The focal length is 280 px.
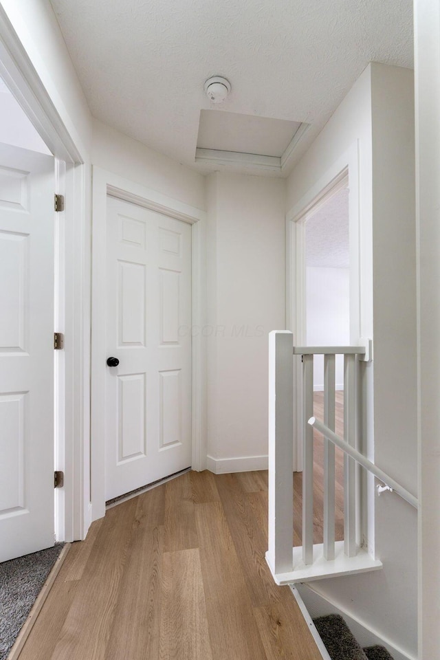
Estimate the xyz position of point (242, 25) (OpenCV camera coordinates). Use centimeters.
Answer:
(9, -129, 119)

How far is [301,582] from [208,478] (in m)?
1.01

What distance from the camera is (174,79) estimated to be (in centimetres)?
143

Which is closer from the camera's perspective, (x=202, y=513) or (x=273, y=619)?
(x=273, y=619)

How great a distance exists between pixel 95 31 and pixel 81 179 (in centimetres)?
60

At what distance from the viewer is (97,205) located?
5.38 feet

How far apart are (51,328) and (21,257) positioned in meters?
0.37

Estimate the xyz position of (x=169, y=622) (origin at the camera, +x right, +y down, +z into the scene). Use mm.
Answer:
(-187, 1084, 1042)

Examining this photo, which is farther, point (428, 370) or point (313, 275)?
point (313, 275)

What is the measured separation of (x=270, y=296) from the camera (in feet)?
7.61

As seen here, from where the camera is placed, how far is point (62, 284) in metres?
1.45

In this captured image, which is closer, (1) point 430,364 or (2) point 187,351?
(1) point 430,364

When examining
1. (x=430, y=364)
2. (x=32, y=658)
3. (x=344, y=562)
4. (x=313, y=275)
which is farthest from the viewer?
(x=313, y=275)

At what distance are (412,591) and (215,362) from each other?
1599mm

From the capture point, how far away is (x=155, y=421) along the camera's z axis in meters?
2.02

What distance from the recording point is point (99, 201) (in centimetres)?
165

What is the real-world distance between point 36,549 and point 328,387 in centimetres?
162

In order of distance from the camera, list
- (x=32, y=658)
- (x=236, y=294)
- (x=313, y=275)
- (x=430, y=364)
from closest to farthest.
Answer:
1. (x=430, y=364)
2. (x=32, y=658)
3. (x=236, y=294)
4. (x=313, y=275)

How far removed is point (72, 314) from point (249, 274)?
4.39 feet

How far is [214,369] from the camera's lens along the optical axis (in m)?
2.20

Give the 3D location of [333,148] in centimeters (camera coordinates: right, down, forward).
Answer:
(67, -107, 166)

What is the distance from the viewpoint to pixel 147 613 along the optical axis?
3.52 ft

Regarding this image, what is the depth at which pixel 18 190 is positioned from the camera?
137 centimetres
